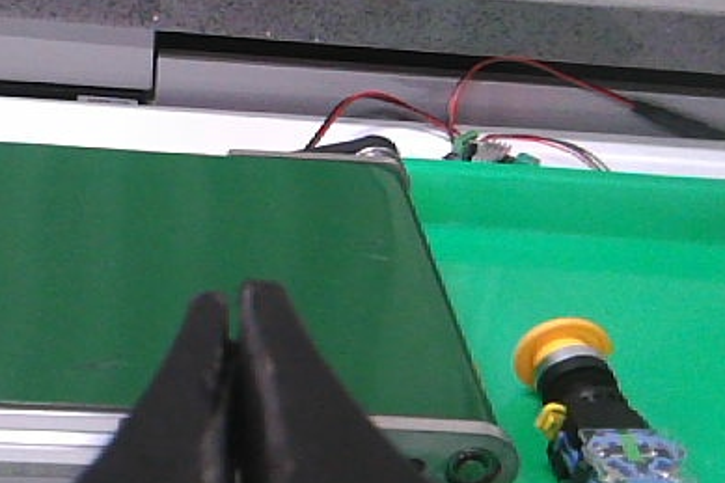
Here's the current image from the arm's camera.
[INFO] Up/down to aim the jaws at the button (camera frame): Down
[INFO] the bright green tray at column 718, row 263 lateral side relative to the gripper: Right
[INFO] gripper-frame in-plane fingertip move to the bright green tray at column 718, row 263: 23.4 cm to the right, 15.4 cm down
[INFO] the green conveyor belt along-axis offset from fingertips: 17.4 cm
